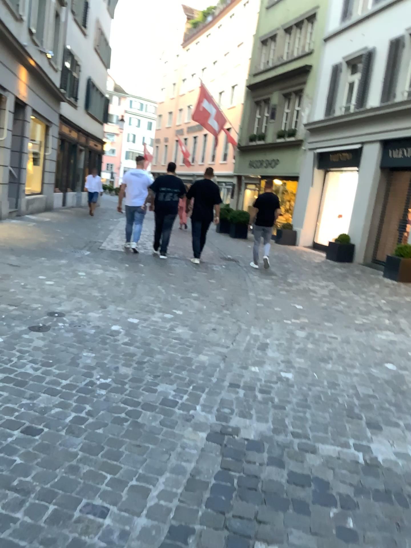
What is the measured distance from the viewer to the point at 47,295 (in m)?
4.64

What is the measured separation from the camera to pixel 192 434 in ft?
8.05

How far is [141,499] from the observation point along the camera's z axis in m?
1.90

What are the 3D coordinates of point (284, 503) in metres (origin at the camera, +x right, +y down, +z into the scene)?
(0.34, 1.01, 1.97)

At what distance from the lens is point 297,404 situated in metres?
2.98

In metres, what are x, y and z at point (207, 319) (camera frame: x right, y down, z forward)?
(0.03, 0.53, 4.79)

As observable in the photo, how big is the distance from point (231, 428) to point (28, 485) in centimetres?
113

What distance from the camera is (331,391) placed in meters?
3.26

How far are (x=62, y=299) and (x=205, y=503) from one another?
3.09 meters

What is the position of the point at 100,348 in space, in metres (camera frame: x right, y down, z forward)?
(-0.78, 0.61, 3.45)

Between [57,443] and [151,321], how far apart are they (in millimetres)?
2244

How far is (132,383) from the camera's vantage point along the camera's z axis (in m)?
2.97

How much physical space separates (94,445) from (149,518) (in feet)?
1.75

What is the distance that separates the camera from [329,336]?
469 centimetres

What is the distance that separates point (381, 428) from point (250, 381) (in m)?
0.91

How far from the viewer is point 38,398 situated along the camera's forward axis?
256cm

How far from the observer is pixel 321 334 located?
473 cm

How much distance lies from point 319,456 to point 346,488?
10.4 inches
